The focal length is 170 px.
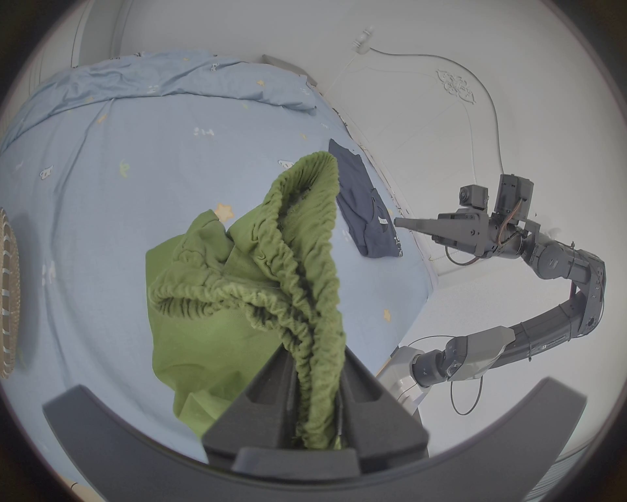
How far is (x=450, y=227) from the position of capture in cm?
14.4

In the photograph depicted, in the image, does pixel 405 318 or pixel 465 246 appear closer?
pixel 465 246

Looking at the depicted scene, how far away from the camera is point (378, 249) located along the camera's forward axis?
469 millimetres

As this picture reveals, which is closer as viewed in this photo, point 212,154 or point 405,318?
point 212,154

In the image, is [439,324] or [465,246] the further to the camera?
[439,324]

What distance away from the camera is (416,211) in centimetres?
69.2

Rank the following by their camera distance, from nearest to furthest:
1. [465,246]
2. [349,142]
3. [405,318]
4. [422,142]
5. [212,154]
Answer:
[465,246], [212,154], [405,318], [422,142], [349,142]

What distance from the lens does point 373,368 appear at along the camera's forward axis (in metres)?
0.33

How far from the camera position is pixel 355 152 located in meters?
0.71

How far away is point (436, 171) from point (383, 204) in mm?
296

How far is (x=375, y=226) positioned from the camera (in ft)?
1.65

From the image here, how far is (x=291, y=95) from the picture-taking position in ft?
1.74

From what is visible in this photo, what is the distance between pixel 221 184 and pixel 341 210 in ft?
1.03

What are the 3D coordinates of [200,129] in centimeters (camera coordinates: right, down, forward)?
(-27.4, -29.8, 30.9)

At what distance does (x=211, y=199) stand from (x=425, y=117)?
87.0cm

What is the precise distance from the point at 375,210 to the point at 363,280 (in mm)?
261

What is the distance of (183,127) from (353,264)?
539 mm

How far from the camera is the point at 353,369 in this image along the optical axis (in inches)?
2.46

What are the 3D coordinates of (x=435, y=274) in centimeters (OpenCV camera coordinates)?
(54.7, 10.5, 65.7)

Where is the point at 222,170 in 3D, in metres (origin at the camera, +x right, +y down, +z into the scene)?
(-0.189, -0.170, 0.309)

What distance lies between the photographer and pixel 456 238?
141 mm

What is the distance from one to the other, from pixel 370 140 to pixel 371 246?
67.0 cm

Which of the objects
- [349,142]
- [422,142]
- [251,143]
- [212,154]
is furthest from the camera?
[349,142]
